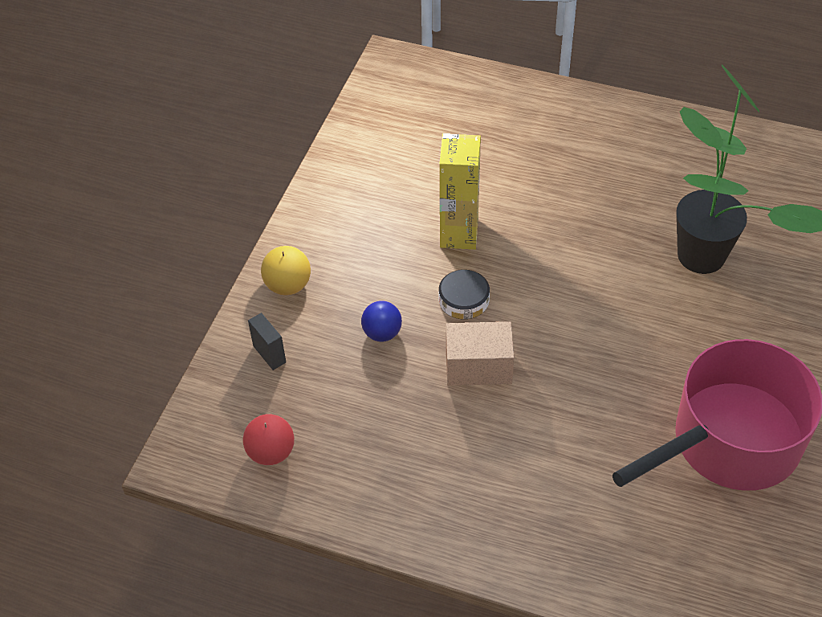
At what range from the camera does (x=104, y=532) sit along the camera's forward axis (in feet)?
9.225

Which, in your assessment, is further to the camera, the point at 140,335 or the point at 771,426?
the point at 140,335

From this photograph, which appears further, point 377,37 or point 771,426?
point 377,37

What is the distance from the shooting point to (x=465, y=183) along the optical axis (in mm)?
2035

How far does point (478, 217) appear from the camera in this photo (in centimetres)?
217.9

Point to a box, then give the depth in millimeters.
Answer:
(479, 353), 1939 millimeters

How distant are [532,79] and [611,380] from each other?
0.716 m

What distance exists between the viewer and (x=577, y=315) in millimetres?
2072

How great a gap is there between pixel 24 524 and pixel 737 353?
170.7cm

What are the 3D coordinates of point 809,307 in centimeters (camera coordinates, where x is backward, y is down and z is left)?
(-207.2, -0.2, -66.3)

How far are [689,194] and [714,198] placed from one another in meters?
0.076

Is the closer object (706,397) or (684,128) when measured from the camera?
(706,397)

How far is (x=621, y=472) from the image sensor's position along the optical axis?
172.2cm

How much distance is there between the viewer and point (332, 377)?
6.583 feet

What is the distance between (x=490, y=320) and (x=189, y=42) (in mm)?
2115

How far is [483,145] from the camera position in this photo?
2319 mm

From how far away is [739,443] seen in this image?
6.264 ft

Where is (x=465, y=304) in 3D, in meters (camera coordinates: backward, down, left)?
(-2.046, -0.006, -0.089)
